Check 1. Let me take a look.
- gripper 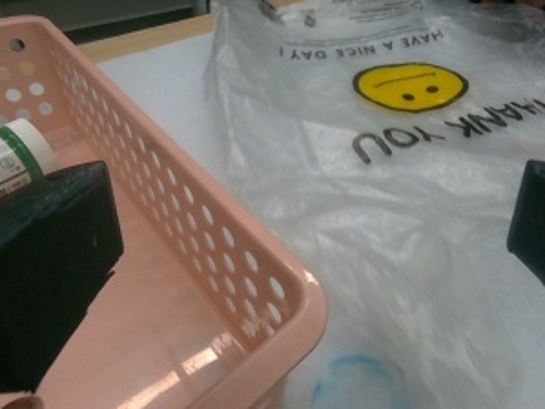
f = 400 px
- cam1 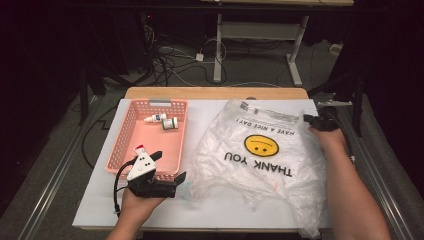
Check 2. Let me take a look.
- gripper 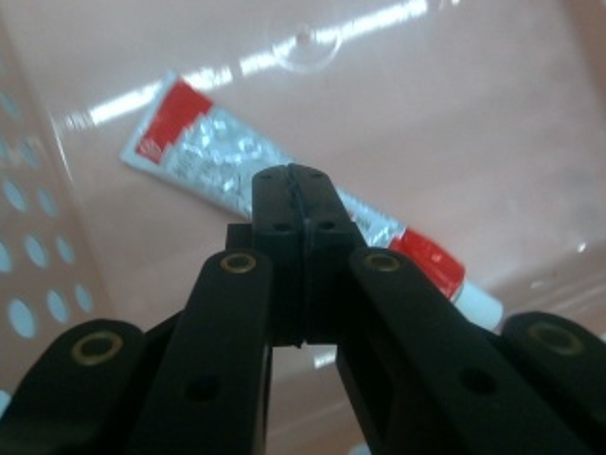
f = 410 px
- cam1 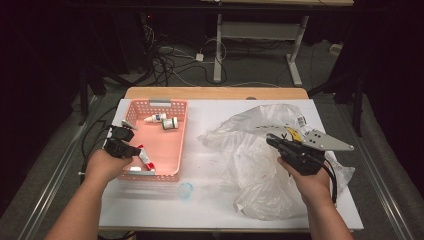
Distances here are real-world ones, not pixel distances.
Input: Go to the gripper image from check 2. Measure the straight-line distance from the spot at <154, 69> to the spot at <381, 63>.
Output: 8.2 cm
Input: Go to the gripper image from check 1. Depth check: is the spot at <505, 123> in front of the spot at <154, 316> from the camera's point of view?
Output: no
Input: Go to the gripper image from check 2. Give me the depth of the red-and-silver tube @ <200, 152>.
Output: 13.6 cm
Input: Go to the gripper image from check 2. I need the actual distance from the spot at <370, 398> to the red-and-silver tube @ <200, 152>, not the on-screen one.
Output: 9.6 cm
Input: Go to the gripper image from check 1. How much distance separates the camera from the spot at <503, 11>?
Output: 45.1 cm
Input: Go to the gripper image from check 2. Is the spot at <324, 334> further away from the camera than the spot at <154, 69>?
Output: no
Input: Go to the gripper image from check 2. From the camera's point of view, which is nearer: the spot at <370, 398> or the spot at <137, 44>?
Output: the spot at <370, 398>
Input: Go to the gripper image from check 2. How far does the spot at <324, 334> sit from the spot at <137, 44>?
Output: 11.8 cm
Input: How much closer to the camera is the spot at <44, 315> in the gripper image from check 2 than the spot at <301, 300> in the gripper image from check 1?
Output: 2.4 cm
